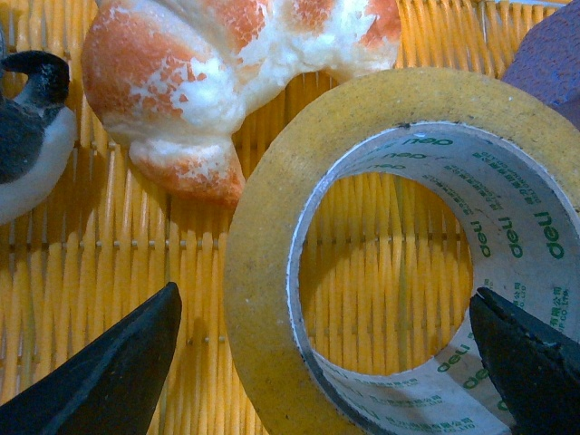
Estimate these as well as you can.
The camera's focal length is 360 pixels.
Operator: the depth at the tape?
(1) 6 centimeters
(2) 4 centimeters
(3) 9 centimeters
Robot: (3) 9 centimeters
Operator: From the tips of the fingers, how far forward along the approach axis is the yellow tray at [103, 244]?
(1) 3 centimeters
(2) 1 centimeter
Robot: (1) 3 centimeters
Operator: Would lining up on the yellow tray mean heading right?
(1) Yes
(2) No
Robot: (2) No
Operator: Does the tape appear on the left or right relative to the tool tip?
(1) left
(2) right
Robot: (2) right
